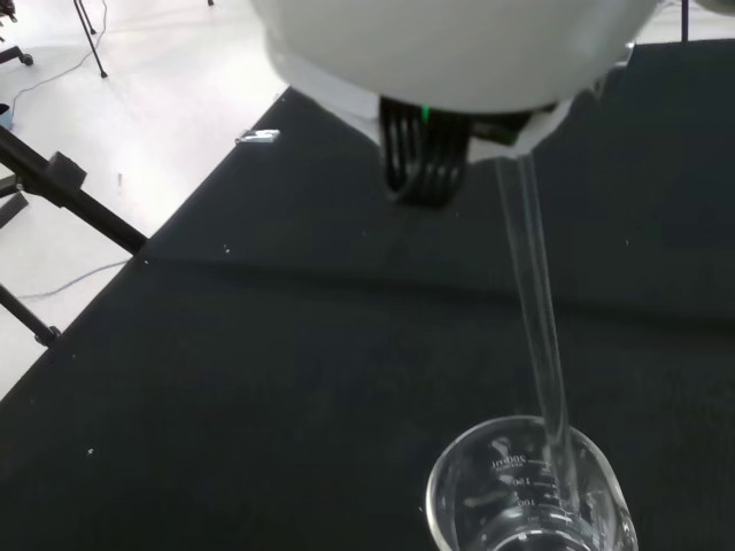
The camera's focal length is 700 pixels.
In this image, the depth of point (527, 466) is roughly 289mm.
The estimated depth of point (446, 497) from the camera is 269mm.
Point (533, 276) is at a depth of 459mm.
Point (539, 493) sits 299mm from the camera.
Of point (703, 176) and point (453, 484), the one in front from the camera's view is point (453, 484).
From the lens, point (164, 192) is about 2165mm away.
